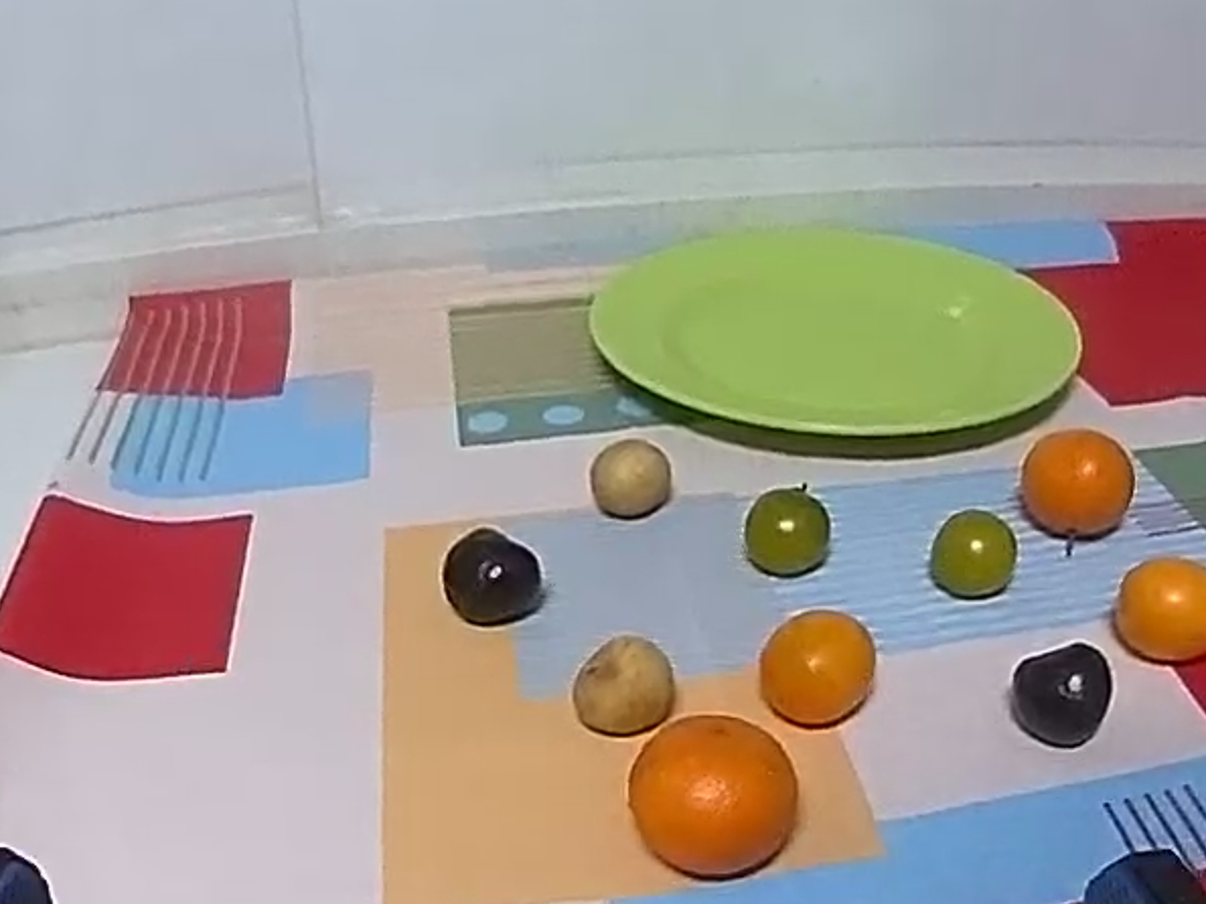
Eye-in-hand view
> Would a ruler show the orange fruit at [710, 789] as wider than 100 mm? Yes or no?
no
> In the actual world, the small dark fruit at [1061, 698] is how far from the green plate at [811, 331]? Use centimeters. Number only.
28.0
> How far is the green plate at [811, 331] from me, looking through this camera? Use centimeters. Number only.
56.7
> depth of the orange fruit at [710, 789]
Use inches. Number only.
11.3
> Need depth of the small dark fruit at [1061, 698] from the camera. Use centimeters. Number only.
32.2
